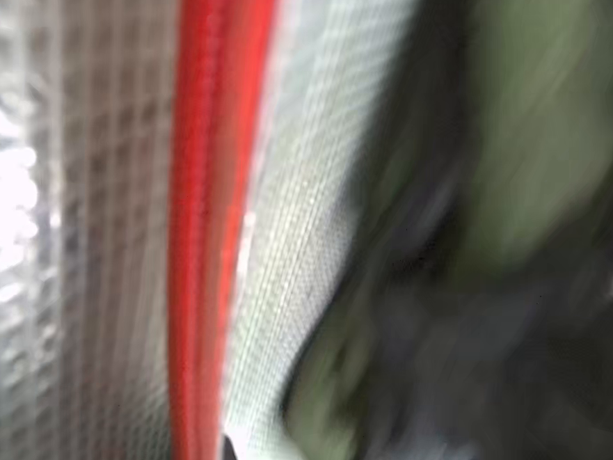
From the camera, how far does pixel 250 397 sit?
128mm

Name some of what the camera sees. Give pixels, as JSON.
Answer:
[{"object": "red zipper", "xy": [213, 129]}]

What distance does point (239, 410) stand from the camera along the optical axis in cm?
12.6

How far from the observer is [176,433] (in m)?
0.07

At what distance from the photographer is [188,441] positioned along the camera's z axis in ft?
0.24
